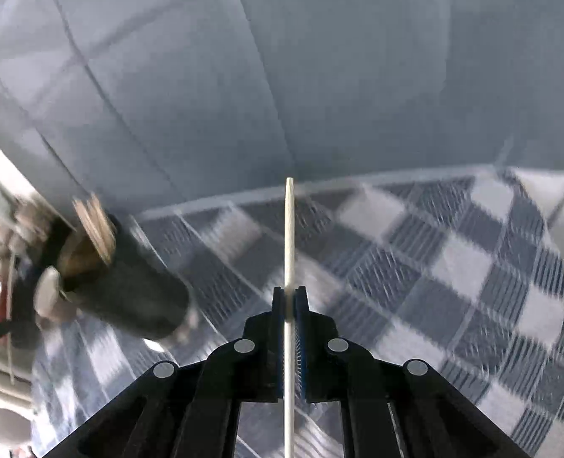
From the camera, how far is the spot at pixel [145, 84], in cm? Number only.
24.7
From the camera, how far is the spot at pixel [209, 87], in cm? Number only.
25.9
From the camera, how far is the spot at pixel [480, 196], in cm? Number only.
31.2
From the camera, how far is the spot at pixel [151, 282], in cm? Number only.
25.0
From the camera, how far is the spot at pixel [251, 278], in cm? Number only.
33.7
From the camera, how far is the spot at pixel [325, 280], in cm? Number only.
30.9
